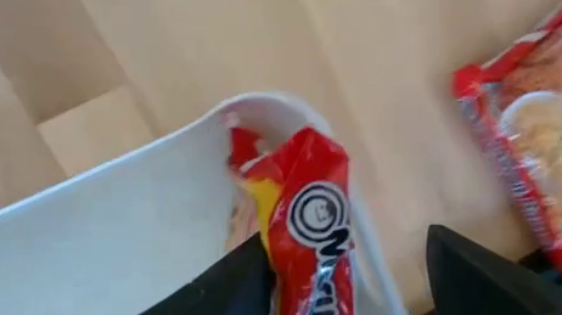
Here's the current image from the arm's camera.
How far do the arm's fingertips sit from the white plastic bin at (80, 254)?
0.142 meters

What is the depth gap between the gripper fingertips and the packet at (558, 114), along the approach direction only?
0.093 meters

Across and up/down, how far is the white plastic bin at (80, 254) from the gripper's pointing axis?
0.118 meters to the left, then 0.040 meters down

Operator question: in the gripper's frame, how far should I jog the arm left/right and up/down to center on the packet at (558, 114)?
0.110 meters to the right, then 0.022 meters up

